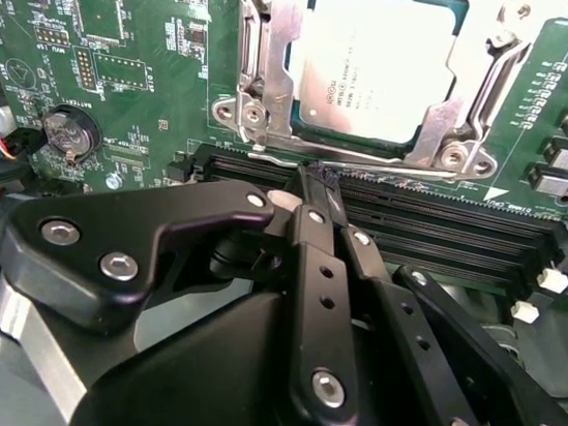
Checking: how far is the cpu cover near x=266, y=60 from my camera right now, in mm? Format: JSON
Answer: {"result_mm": 128}
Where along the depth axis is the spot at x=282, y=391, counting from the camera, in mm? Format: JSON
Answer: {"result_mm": 64}
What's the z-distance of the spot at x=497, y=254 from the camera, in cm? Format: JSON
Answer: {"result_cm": 16.3}
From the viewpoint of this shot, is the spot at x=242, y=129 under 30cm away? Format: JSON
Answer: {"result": true}
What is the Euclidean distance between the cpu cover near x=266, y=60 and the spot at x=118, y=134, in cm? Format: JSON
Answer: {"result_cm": 7.7}
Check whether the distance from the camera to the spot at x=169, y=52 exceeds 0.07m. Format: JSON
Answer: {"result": true}
